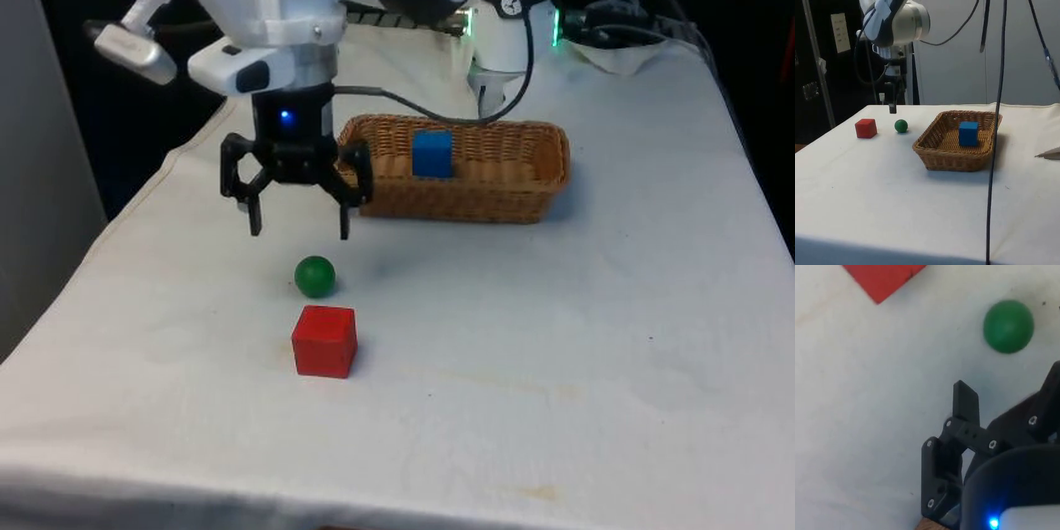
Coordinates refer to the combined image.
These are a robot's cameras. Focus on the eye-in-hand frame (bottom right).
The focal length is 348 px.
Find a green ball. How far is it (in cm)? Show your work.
Pixel: (1007, 326)
Endpoints: (1008, 299), (1008, 353)
Apparent span = 353 - 299 = 54 px
Physical span ≈ 4.3 cm
Distance = focal length * physical span / apparent span = 348 * 4.3 / 54 = 27.7 cm
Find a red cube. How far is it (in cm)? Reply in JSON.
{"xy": [883, 272], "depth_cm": 24.4}
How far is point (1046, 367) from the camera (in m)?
0.346
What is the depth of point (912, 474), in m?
0.439
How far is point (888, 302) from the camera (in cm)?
30.8
